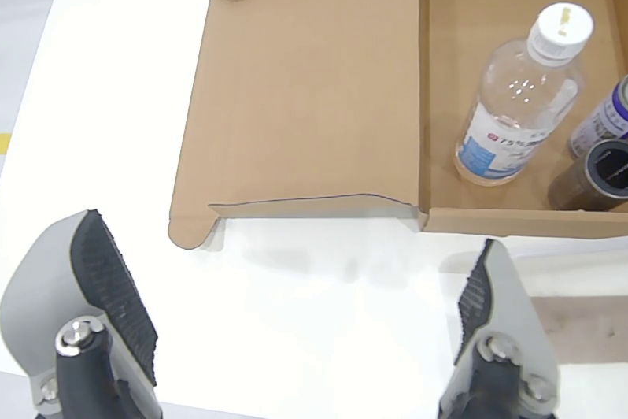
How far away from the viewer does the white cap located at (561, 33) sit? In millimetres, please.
It's 202 millimetres away.
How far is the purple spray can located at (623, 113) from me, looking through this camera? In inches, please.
It's roughly 11.0 inches from the lens.
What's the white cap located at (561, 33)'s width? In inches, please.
My estimate is 1.2 inches.
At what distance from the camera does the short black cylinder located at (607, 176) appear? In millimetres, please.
That's 299 millimetres.
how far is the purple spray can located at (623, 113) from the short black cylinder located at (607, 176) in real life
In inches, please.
I'd say 2.0 inches.
